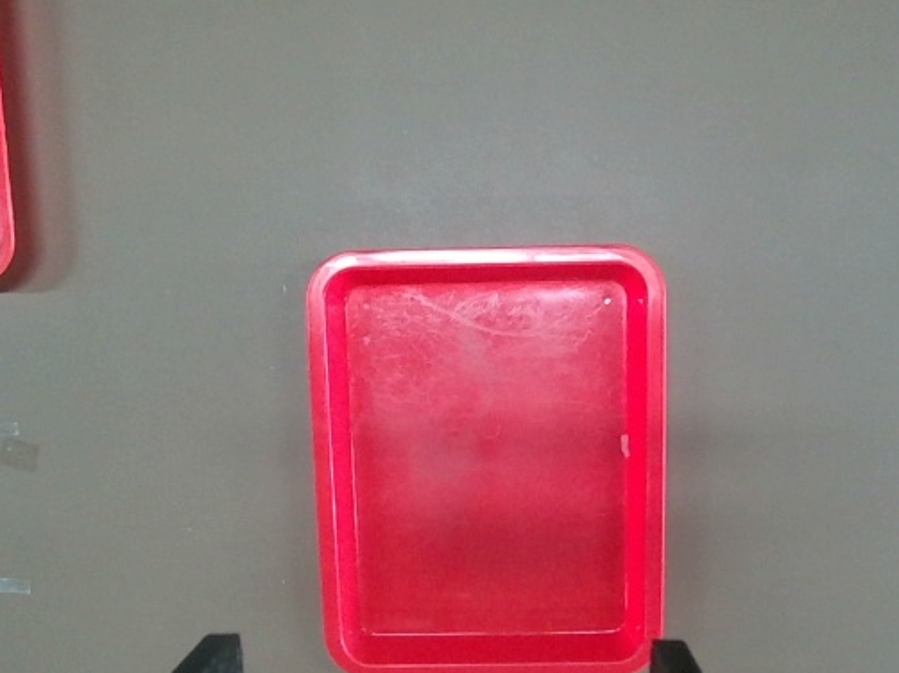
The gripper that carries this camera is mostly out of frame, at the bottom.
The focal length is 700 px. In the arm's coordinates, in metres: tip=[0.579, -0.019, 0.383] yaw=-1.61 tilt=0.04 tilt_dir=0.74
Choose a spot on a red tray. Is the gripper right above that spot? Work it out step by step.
Red tray: at (484, 464)
Going straight down, the gripper lands at: (493, 433)
Gap right in the picture ≈ -0.007 m
Gap up in the picture ≈ -0.024 m
Picture right, in the arm's axes = (cos(yaw), sin(yaw)) = (cos(-1.61), sin(-1.61)) = (-0.039, -0.999)
Picture up, in the arm's axes = (-sin(yaw), cos(yaw)) = (0.999, -0.039)
Move = gap right · picture right + gap up · picture up = -0.007 · (-0.039, -0.999) + (-0.024) · (0.999, -0.039) = (-0.024, 0.008) m
Target = tip + move = (0.579, -0.019) + (-0.024, 0.008) = (0.555, -0.011) m
Length of the move = √((-0.024)² + 0.008²) = 0.025 m
Lined up (within 0.02 m)? 0.025 ≥ 0.02, so no
